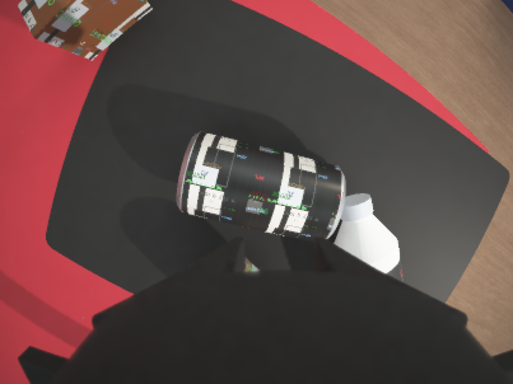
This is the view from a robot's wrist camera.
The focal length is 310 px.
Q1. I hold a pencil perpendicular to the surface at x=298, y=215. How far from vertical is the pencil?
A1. 12 degrees.

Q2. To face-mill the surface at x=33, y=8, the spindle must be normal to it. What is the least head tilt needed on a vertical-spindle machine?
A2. 0 degrees.

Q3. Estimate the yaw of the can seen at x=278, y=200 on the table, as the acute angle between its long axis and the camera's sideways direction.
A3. 14 degrees.

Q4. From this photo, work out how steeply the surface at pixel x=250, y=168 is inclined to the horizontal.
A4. 33 degrees.

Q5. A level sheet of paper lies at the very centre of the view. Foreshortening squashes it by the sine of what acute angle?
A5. 78 degrees.

